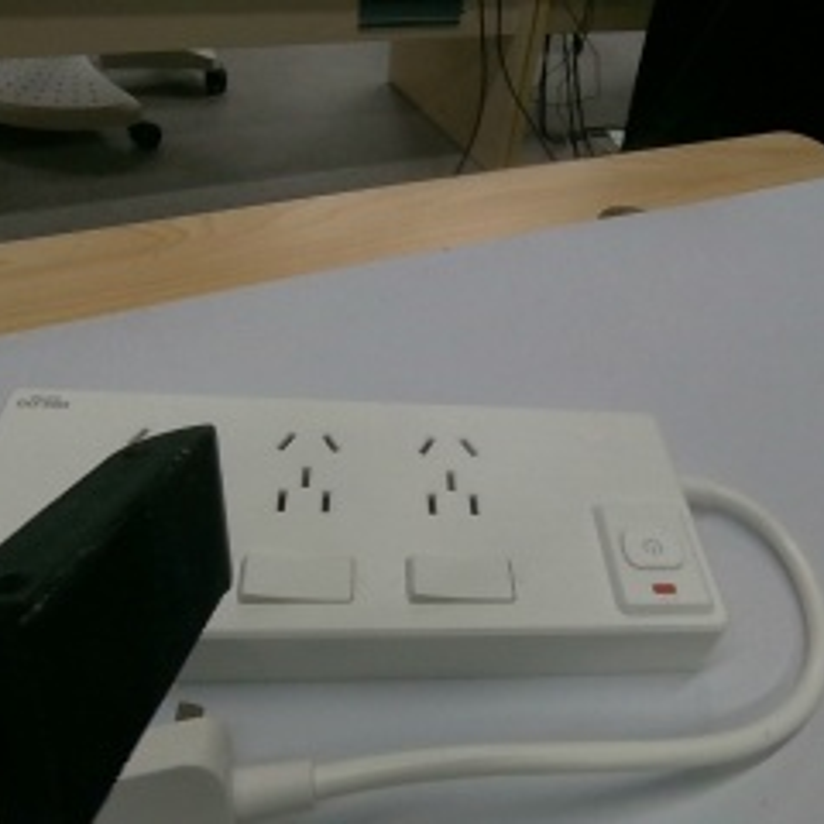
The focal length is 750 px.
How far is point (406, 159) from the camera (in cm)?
174.7
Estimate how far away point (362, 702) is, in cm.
20.2
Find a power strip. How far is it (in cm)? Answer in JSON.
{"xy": [461, 540], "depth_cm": 21.5}
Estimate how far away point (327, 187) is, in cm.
160.9
